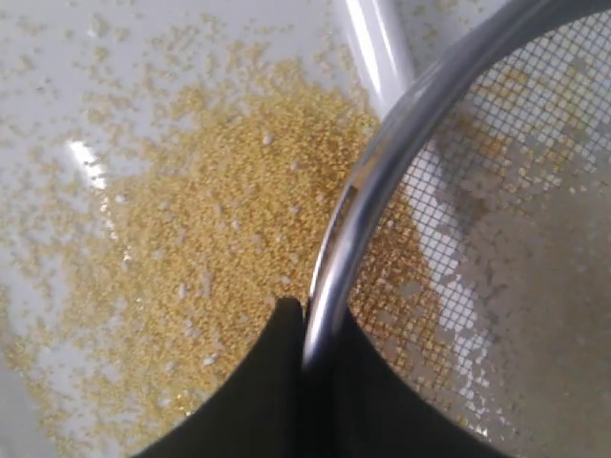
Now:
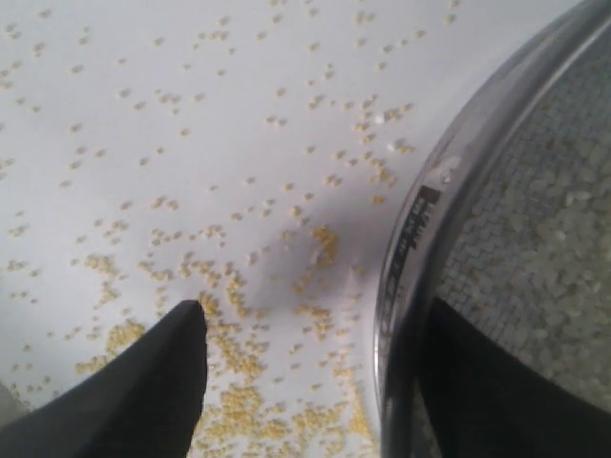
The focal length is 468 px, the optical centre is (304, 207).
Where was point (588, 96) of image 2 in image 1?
out of view
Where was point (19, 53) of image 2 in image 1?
out of view
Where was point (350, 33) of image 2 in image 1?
out of view
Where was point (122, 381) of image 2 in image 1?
on the gripper
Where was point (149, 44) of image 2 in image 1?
out of view
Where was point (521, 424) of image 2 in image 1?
on the gripper
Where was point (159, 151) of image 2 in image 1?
out of view
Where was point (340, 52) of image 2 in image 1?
out of view
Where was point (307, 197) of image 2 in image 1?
out of view
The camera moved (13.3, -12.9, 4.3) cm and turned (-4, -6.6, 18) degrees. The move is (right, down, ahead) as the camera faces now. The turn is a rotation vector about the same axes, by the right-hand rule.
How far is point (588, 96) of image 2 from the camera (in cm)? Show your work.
Match in image 1: out of view, so can't triangulate
Estimated depth ≈ 12.3 cm
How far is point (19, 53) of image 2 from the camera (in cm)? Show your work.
Match in image 1: out of view, so can't triangulate
Estimated depth ≈ 12.2 cm
